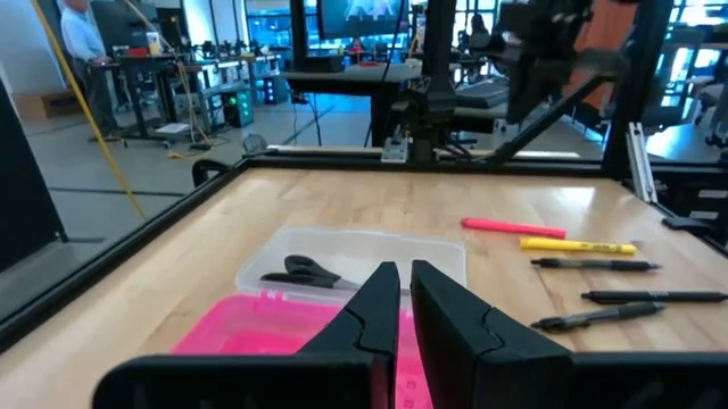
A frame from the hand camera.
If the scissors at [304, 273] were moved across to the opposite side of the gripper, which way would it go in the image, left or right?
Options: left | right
right
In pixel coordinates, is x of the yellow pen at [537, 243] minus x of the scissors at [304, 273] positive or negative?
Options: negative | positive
positive
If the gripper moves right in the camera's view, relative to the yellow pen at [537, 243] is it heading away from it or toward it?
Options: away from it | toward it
toward it
